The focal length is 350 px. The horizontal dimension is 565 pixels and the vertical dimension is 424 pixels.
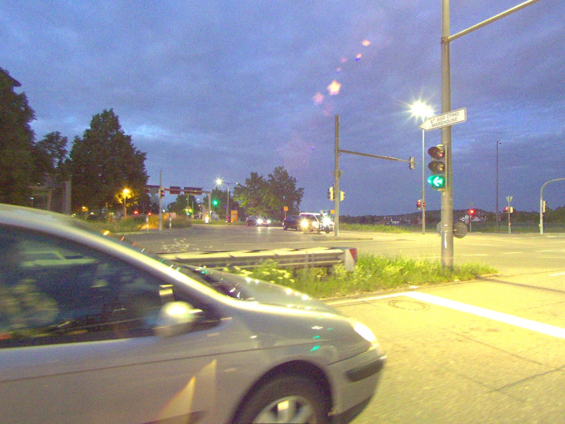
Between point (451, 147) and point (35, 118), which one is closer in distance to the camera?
point (451, 147)

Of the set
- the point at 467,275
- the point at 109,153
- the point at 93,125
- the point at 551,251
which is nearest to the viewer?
the point at 467,275

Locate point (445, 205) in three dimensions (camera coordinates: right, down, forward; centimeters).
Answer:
(442, -17, 949)

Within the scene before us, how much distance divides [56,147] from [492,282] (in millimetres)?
33808

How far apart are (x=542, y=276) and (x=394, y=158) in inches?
725

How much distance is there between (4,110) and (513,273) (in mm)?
32801

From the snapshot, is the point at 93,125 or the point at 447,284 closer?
the point at 447,284

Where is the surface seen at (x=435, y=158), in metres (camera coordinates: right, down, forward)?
(4.15, -1.38, 9.44)

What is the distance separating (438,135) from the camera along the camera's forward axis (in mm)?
9779

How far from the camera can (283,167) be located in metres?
72.0

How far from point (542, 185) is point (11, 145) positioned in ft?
159

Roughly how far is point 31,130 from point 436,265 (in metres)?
32.5

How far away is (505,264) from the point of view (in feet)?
39.0

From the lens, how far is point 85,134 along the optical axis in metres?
39.2

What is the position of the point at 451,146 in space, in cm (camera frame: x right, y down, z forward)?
(464, -172, 957)

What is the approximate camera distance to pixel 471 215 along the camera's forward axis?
47868mm

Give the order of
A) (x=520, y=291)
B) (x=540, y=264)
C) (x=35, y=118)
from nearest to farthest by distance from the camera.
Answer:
(x=520, y=291)
(x=540, y=264)
(x=35, y=118)

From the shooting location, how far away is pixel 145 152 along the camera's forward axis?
44461 millimetres

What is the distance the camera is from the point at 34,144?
27.7 m

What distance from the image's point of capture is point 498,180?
163ft

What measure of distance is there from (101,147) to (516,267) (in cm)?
3907

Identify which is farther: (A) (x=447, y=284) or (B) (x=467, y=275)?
(B) (x=467, y=275)

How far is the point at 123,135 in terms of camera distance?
4054cm
